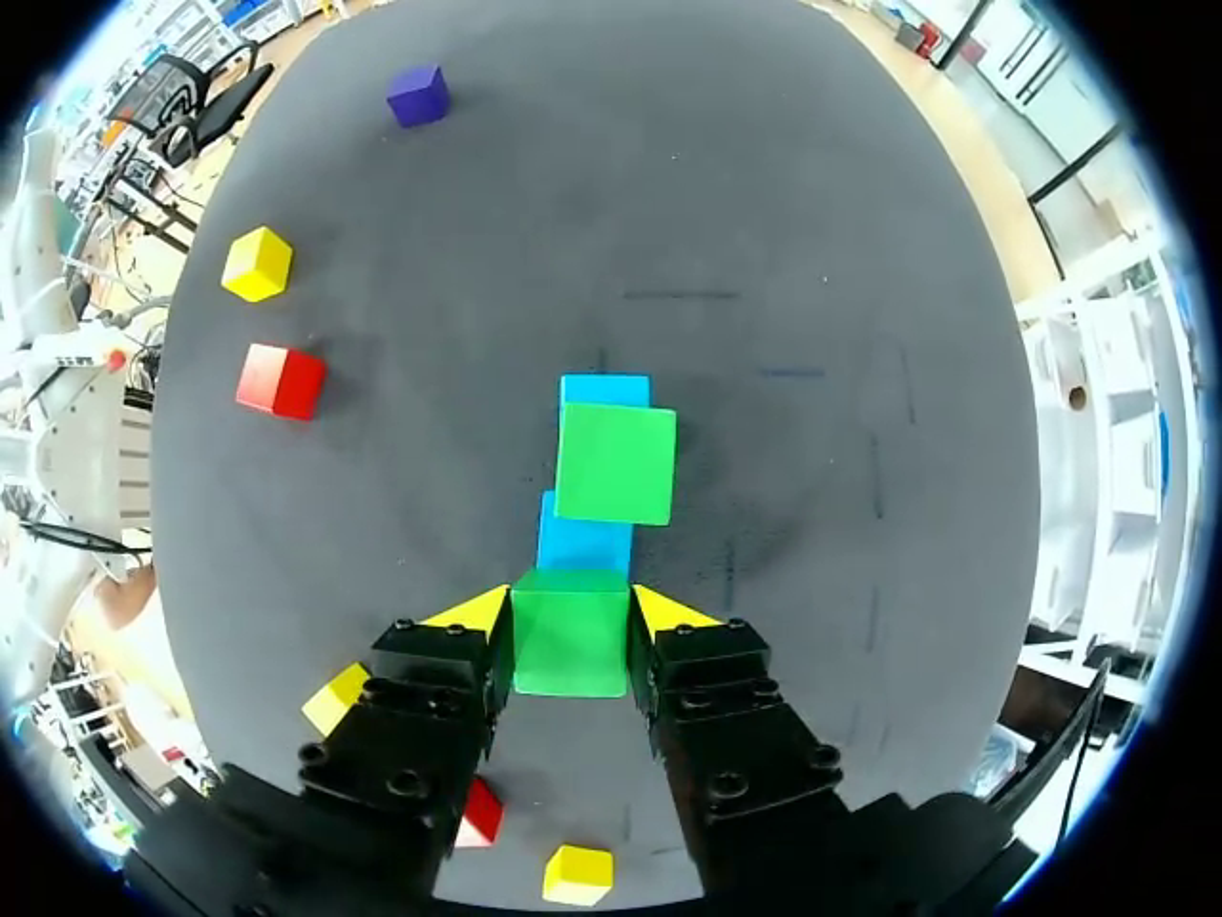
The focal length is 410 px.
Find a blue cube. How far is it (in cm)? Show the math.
Position in the image: (569, 543)
Edge pixels: (538, 529), (630, 537)
Span in the image = √((630 − 538)² + (537 − 529)²) = 92 px
Physical span ≈ 2.9 cm
Distance = focal length × physical span / span in the image = 410 × 2.9 / 92 = 12.9 cm
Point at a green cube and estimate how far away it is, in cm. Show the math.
Position in the image: (617, 449)
Edge pixels: (557, 459), (673, 468)
Span in the image = √((673 − 557)² + (468 − 459)²) = 116 px
Physical span ≈ 2.9 cm
Distance = focal length × physical span / span in the image = 410 × 2.9 / 116 = 10.2 cm
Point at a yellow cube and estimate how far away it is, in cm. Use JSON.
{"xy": [270, 249], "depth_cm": 15.1}
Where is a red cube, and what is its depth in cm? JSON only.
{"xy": [281, 381], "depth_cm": 13.7}
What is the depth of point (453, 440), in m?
0.160
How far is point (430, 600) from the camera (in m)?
0.154
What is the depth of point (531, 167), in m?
0.172
